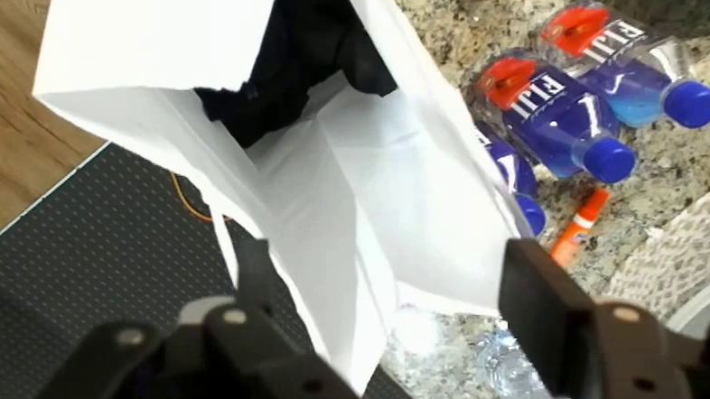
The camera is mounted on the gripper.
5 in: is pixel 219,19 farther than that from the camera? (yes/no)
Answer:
yes
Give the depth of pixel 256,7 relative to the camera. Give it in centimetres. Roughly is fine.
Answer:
About 22 cm.
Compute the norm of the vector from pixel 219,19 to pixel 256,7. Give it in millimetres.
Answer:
Around 13 mm.
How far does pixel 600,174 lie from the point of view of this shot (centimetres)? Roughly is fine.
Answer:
Close to 50 cm.
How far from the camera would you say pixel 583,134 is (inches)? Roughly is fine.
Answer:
Maybe 20 in.
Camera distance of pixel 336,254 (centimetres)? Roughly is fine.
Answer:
Its depth is about 38 cm.
